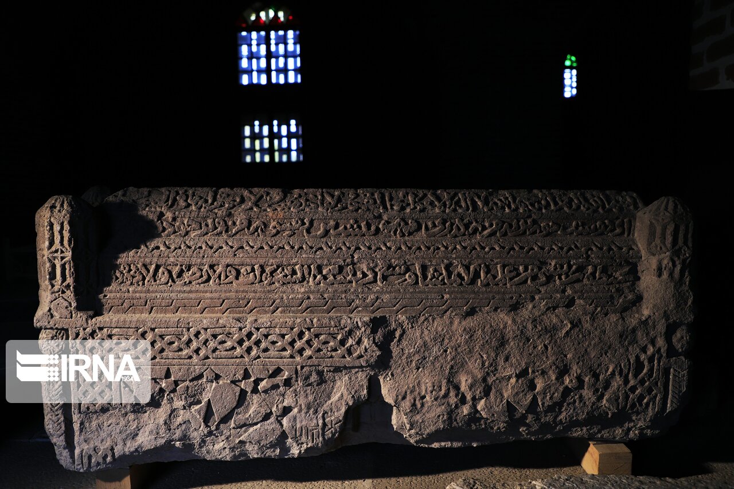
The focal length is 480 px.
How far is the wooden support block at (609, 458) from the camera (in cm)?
198.6
